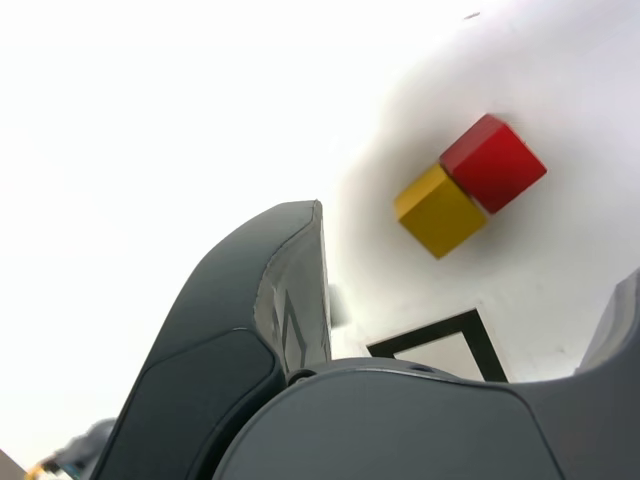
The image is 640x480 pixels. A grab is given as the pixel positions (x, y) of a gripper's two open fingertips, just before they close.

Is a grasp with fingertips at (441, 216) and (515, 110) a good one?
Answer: No

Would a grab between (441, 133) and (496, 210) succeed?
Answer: Yes

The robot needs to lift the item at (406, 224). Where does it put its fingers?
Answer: [[407, 147], [507, 215]]

